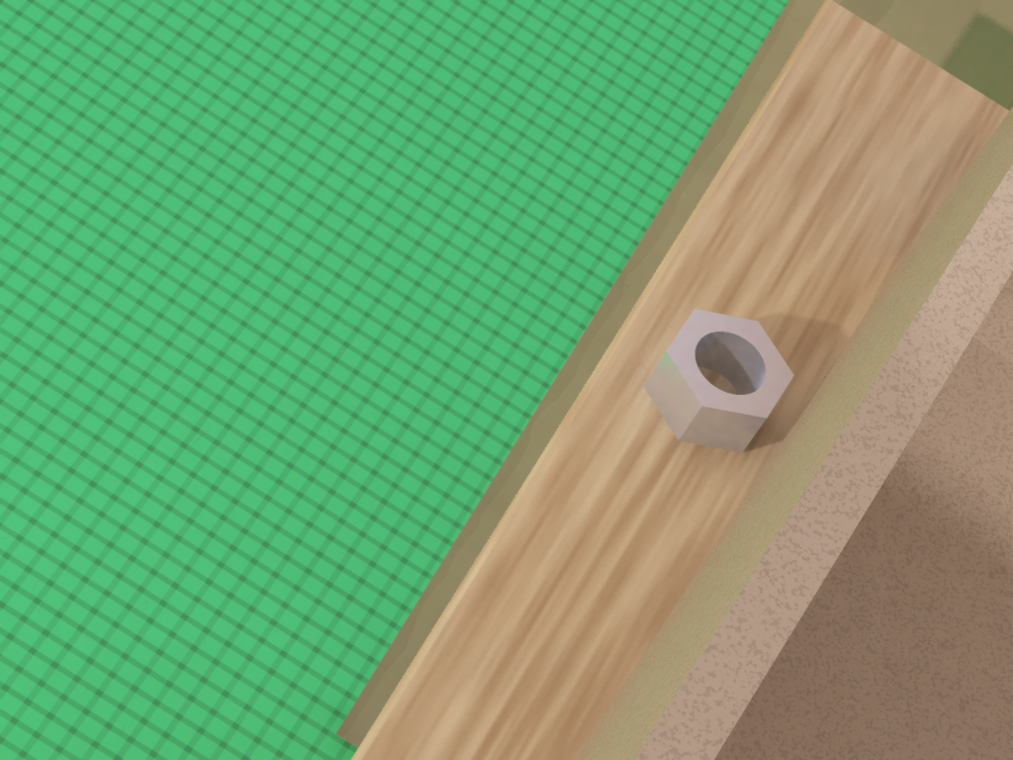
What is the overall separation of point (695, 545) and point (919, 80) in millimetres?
202

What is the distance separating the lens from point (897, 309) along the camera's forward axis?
2.319 ft

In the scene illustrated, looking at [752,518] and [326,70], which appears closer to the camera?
[752,518]

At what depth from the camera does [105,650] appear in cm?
146.9

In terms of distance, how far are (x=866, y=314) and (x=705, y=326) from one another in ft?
0.207

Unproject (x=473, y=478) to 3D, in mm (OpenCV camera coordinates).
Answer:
(-16, 49, 1598)

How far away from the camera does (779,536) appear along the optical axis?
56.0 cm

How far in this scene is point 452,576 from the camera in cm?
137.2

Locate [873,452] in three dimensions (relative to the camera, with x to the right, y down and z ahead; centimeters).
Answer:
(6.6, 1.3, 57.8)

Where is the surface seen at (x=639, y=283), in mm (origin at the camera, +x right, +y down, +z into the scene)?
(50, -36, 1208)

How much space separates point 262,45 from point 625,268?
0.555 meters

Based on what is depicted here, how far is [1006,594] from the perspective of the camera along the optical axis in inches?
33.92

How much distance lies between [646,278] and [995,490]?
1.117 ft

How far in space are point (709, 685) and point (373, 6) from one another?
4.114 feet

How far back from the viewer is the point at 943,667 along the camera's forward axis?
33.06 inches

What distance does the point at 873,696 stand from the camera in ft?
2.712

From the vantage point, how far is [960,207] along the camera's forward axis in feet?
2.465

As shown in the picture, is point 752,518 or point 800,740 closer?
point 752,518

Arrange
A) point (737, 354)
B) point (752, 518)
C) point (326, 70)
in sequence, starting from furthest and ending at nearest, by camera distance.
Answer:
point (326, 70), point (737, 354), point (752, 518)

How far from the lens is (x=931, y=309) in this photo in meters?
0.604

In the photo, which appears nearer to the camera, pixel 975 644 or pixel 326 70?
pixel 975 644

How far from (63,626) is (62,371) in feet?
0.468

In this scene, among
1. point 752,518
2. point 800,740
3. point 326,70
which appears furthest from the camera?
point 326,70
